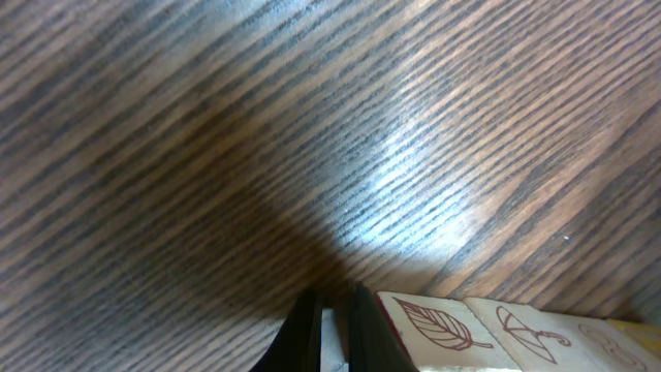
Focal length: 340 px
left or right the small wooden block at (448,342): Right
the small wooden block at (448,342) observed depth: 3.3 inches
